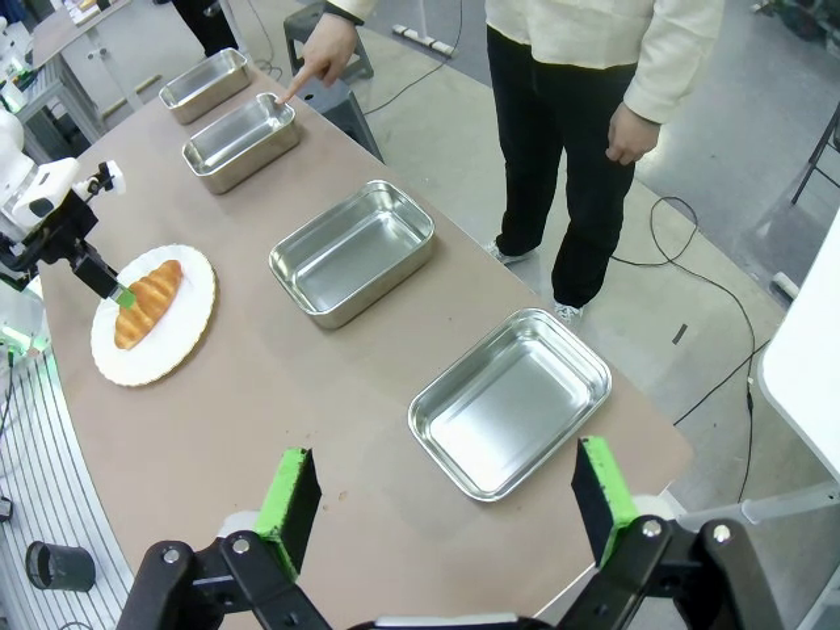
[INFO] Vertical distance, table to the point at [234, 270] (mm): 0
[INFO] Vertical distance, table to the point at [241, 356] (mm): 0
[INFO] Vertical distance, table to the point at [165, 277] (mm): 31
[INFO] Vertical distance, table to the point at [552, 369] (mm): 24
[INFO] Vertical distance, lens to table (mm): 489
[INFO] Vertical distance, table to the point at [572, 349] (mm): 51
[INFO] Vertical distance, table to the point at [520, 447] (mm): 23
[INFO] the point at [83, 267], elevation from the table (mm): 165
